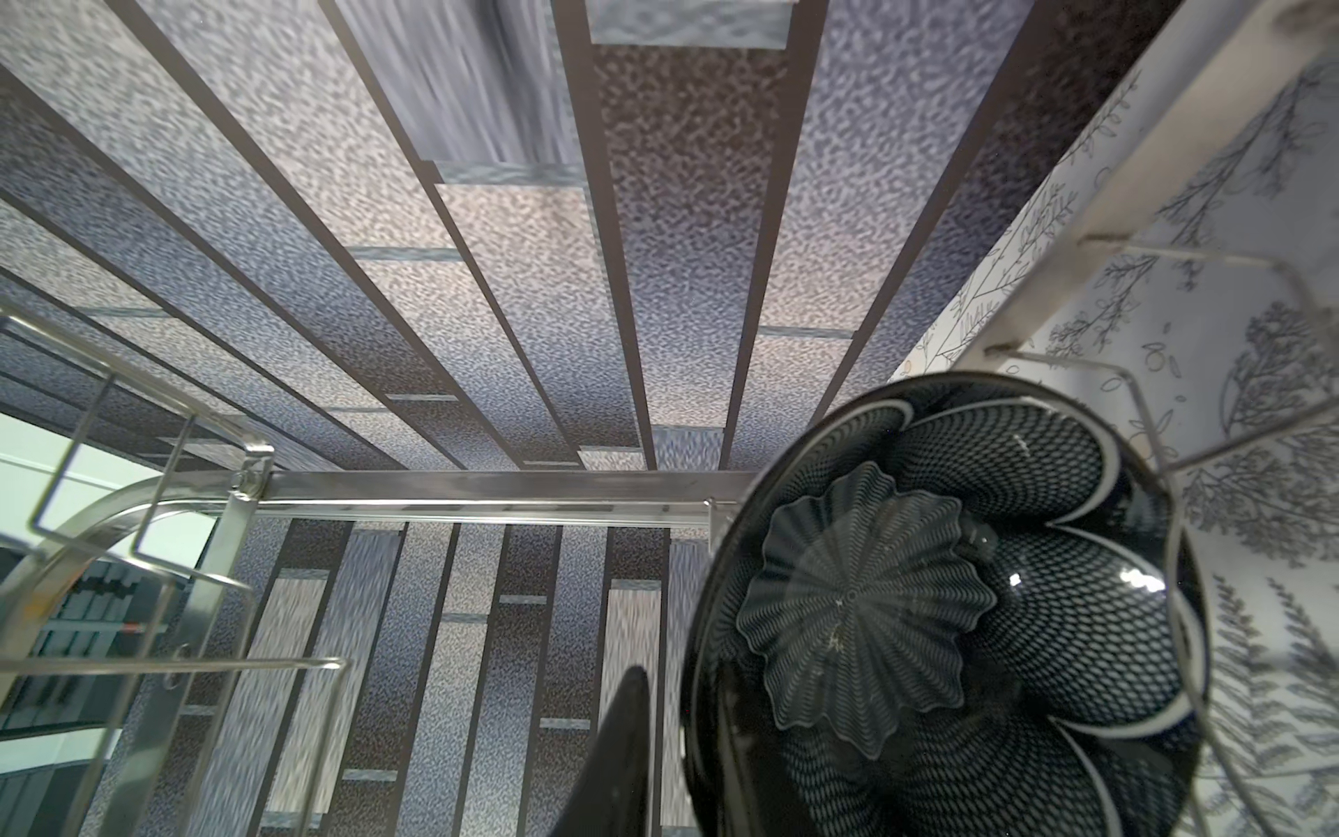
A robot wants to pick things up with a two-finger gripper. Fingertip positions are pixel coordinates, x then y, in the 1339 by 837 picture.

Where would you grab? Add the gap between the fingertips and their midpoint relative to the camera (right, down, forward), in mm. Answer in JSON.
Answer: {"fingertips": [[1048, 338], [1248, 463]], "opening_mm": 80, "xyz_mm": [149, -11, 154]}

